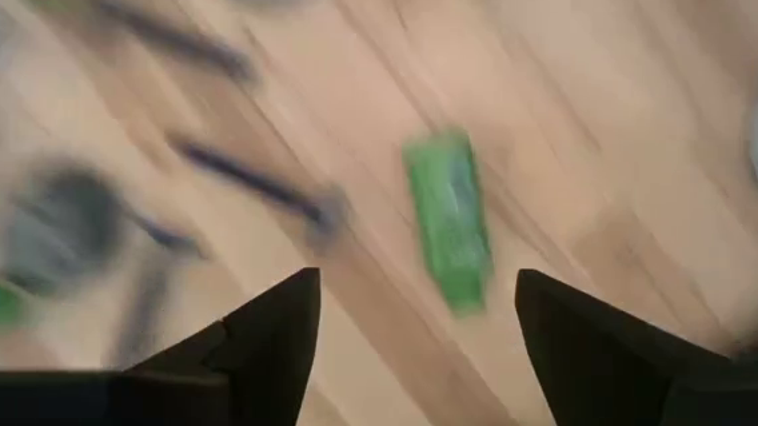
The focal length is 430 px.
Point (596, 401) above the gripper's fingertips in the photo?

no

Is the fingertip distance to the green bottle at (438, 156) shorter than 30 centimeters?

yes

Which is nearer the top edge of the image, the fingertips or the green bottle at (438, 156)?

the green bottle at (438, 156)

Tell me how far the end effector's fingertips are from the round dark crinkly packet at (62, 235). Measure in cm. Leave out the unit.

27.4

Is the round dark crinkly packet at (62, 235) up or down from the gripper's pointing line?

down

